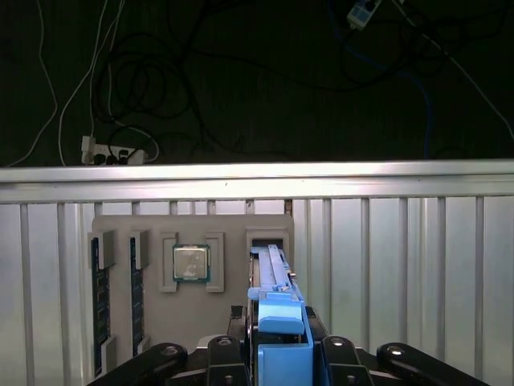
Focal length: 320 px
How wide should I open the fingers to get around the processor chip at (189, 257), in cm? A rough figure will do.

About 3 cm, judging by the image.

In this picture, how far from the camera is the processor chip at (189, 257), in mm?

312 mm from the camera.

